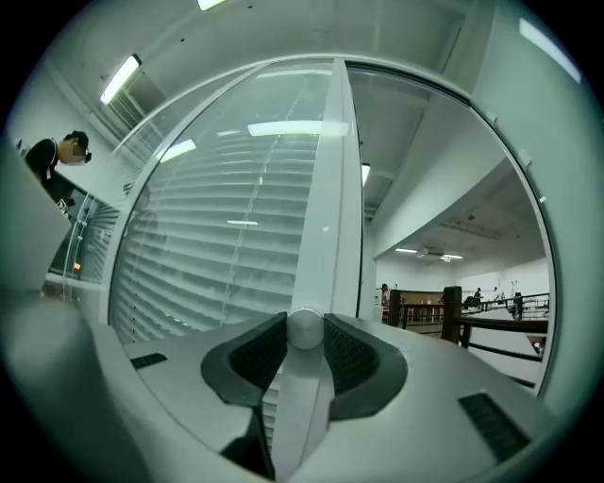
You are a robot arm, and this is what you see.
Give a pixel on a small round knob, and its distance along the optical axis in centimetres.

304,331, 10 cm

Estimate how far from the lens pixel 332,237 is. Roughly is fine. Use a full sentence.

The z-distance from the camera to pixel 332,237 is 12 cm.

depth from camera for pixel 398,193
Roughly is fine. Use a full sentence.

Relative to the camera, pixel 398,193 sits at a depth of 225 cm.

